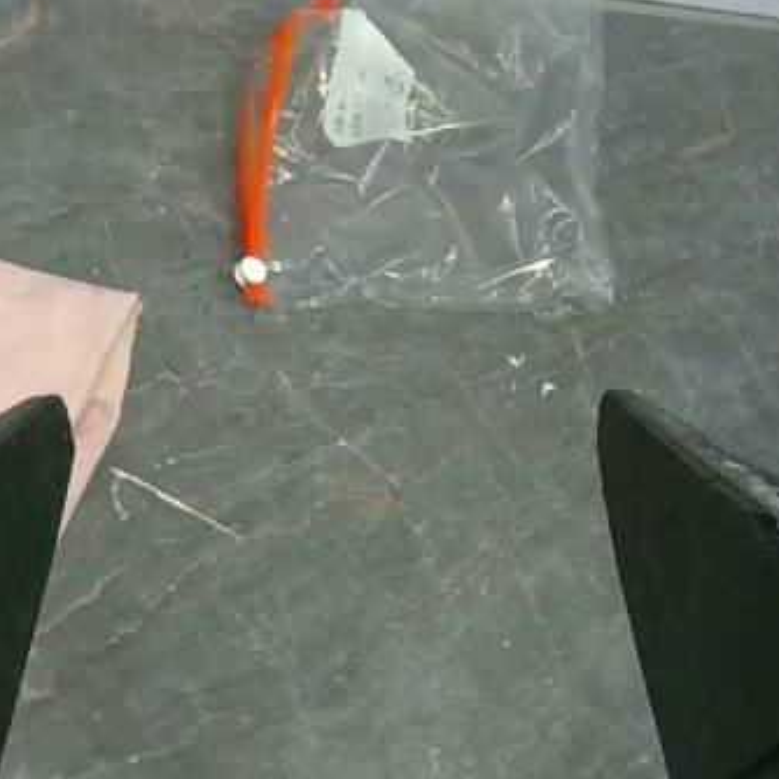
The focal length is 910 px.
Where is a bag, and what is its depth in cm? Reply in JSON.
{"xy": [418, 134], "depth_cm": 56.2}
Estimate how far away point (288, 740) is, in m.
0.38
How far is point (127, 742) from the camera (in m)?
0.36
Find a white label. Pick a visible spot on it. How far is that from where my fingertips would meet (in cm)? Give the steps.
Where the fingertips would meet: pixel (328, 412), depth ≈ 14.9 cm
White label: pixel (367, 92), depth ≈ 55.3 cm
Forward = object depth - fingertip depth = 55.3 - 14.9 = 40.4 cm
Right of the fingertips ≈ 1.7 cm
Down from the fingertips ≈ -14.2 cm
Total distance = sqrt(forward^2 + right^2 + down^2) = sqrt(40.4^2 + 1.7^2 + (-14.2)^2) = 42.9 cm
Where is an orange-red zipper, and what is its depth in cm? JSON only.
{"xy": [253, 145], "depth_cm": 53.0}
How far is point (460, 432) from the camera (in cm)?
49.5
